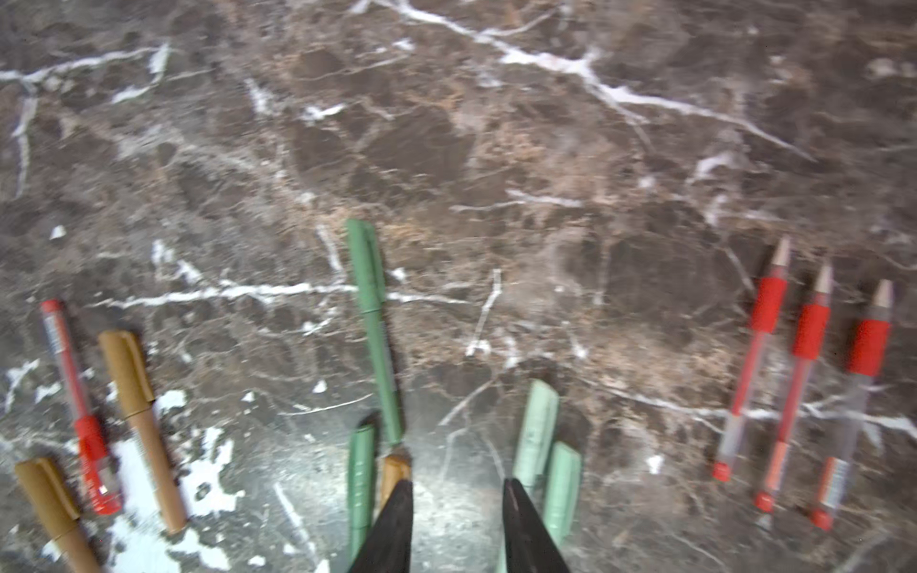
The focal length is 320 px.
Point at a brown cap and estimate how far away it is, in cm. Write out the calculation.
Position in the image: (119, 343)
Opposite edges: (115, 331), (140, 411)
Apparent span = sqrt((140 - 115)^2 + (411 - 331)^2) = 84 px
Physical span: about 5.5 cm
Depth = focal length * physical span / apparent span = 320 * 5.5 / 84 = 21.0 cm
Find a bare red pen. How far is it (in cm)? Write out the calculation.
Position in the image: (816, 311)
Opposite edges: (763, 510), (828, 263)
Apparent span = sqrt((828 - 763)^2 + (510 - 263)^2) = 255 px
Physical span: about 13.8 cm
Depth = focal length * physical span / apparent span = 320 * 13.8 / 255 = 17.3 cm
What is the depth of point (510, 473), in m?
0.204
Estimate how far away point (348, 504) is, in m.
0.206
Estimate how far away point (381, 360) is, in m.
0.204
